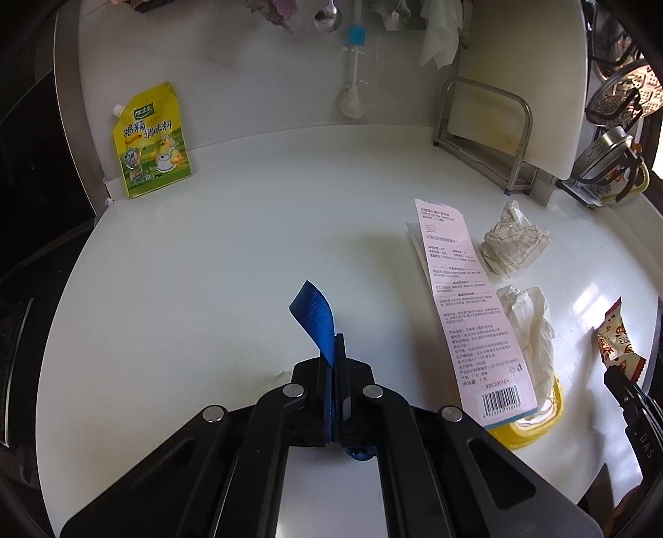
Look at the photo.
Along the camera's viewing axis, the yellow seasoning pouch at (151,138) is two hundred eighty-seven millimetres out.
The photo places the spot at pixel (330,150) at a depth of four hundred eleven millimetres.
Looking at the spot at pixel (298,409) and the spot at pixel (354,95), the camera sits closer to the spot at pixel (298,409).
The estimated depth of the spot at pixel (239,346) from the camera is one hundred sixty-two millimetres.
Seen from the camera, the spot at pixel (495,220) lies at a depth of two hundred seventy-five millimetres.
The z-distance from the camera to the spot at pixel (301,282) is two hundred two millimetres.
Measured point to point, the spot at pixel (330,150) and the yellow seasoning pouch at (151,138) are three hundred fourteen millimetres apart.
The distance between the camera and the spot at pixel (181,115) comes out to two hundred ninety-six millimetres.
